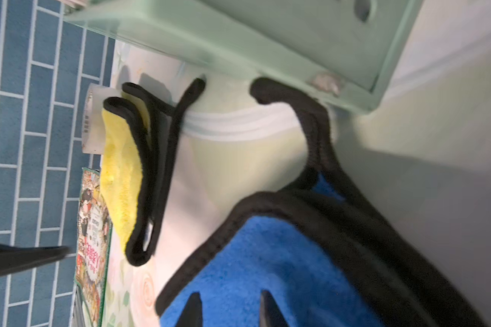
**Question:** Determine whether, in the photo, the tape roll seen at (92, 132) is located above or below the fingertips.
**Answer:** Above

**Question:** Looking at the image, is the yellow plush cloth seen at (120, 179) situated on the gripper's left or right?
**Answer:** Left

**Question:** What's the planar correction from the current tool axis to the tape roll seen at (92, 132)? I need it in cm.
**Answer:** 18.1 cm left, 4.1 cm down

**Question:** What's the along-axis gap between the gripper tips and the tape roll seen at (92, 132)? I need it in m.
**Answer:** 0.260 m

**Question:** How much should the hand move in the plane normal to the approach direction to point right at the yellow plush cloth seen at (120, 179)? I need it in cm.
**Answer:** 12.0 cm left, 6.5 cm down

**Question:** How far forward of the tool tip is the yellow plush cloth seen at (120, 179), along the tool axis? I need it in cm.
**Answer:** 18.5 cm

